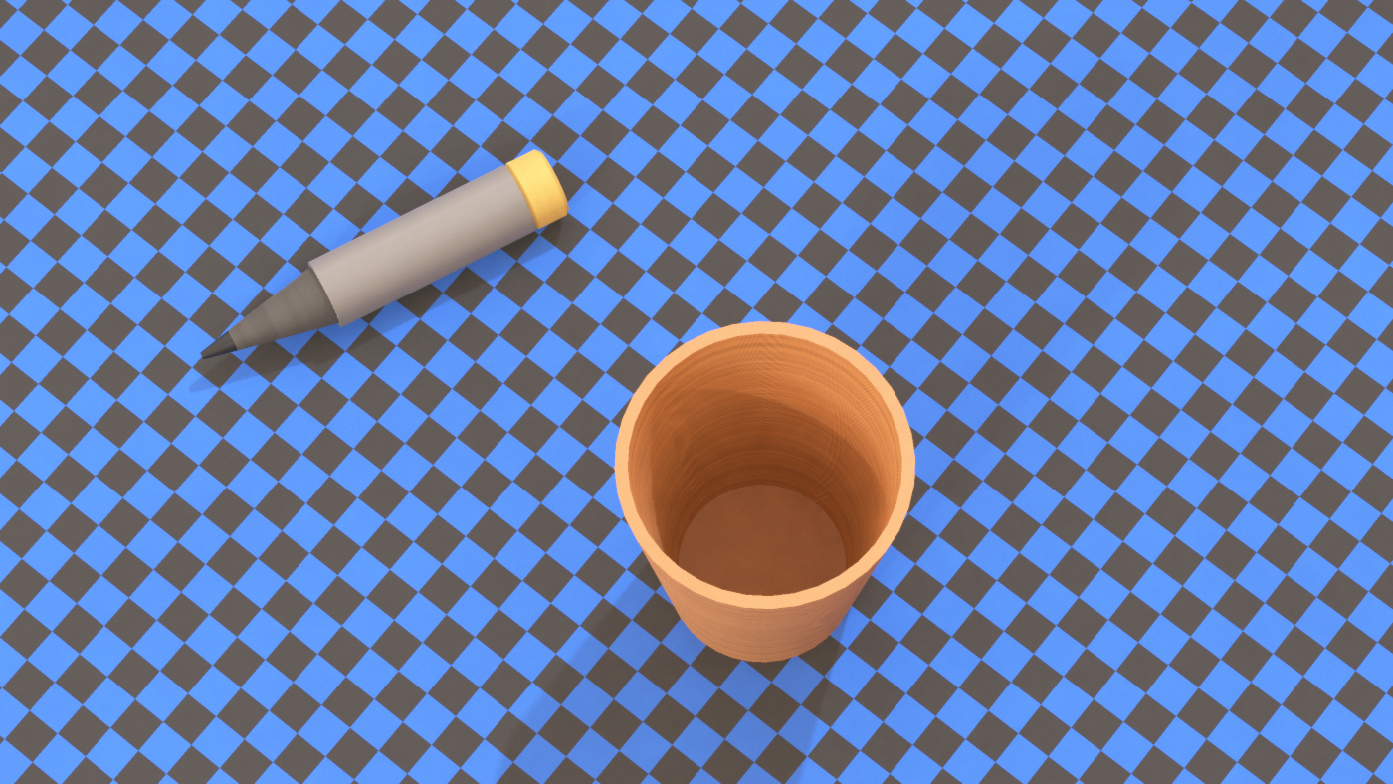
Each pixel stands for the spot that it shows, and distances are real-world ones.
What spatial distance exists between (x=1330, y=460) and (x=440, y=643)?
229 mm

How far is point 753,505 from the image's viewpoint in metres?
0.914

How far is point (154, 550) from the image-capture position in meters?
0.916

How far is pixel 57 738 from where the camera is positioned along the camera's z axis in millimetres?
901

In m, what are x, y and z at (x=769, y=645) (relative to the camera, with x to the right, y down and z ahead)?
(0.018, 0.061, 0.876)

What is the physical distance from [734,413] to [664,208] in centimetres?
8.9

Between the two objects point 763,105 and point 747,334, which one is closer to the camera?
point 747,334

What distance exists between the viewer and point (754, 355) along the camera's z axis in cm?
84.8

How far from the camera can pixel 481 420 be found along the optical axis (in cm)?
92.6

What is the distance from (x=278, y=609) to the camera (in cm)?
91.1

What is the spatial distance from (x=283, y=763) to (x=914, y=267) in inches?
8.08

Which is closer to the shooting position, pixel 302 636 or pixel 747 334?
pixel 747 334

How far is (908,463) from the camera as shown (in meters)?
0.828

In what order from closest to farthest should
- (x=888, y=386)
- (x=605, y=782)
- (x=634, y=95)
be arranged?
(x=888, y=386)
(x=605, y=782)
(x=634, y=95)

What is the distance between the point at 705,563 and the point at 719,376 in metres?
0.072

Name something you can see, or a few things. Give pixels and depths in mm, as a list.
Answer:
- marker [407,254]: 921 mm

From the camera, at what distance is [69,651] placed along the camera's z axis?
908mm

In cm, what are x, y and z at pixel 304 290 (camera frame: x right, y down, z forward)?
(-9.9, -2.6, 92.0)
